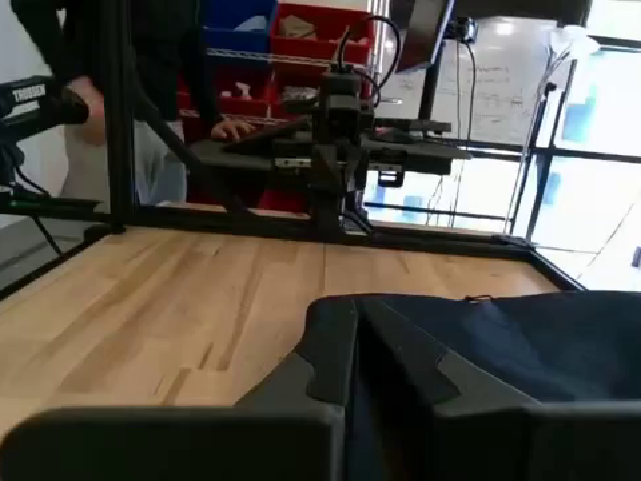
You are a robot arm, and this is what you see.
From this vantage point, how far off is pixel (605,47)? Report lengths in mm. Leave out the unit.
3076

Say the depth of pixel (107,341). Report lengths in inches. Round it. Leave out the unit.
17

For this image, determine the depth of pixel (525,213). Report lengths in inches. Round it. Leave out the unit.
141

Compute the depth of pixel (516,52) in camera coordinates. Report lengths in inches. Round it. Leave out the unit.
120

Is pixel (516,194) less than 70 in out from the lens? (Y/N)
N

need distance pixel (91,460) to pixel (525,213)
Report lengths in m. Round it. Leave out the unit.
3.94

